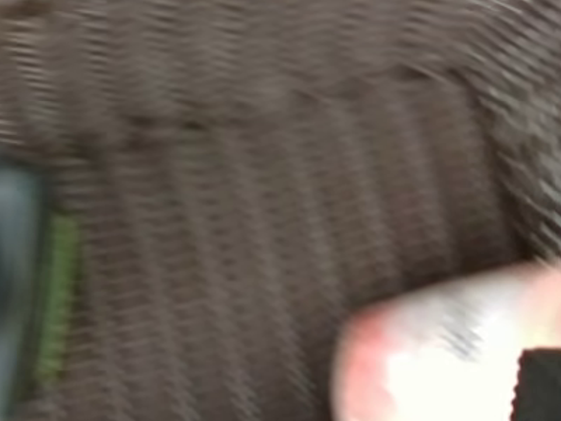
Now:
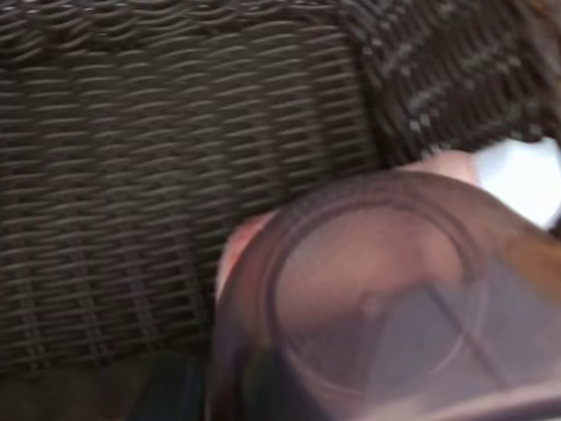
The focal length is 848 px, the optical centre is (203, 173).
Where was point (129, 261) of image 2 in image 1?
[237, 370]
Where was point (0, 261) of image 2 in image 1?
[96, 377]
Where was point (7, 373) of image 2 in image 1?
out of view
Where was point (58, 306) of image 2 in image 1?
out of view
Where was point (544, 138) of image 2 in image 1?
out of view
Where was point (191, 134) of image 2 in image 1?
[296, 219]
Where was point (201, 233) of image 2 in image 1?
[314, 334]
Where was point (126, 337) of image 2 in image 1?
out of view
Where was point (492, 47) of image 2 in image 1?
out of view
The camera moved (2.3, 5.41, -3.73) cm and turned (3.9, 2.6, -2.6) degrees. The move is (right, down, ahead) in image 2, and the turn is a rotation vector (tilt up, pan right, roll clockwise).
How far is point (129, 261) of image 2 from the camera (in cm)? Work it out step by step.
Match in image 1: (237, 370)
Lens distortion: small
With the camera's turn undone = (237, 370) rotated by (-3.9, -2.6, 2.6) degrees = (188, 432)
Disparity in y = 432 - 261 = 171 px
Pixels from centre = 432 - 173 = 259 px
Depth = (focal length * move down - pixels from centre * move ahead) / disparity = (848 * 5.41 - 259 * (-3.73)) / 171 = (4587.68 - (-966.07)) / 171 = 5553.75 / 171 = 32.5 cm
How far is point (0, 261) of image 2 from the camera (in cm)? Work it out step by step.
Match in image 1: (96, 377)
Lens distortion: small
With the camera's turn undone = (96, 377) rotated by (-3.9, -2.6, 2.6) degrees = (43, 435)
Disparity in y = 435 - 261 = 174 px
Pixels from centre = 435 - 173 = 262 px
Depth = (focal length * move down - pixels from centre * move ahead) / disparity = (848 * 5.41 - 262 * (-3.73)) / 174 = (4587.68 - (-977.26)) / 174 = 5564.94 / 174 = 32.0 cm
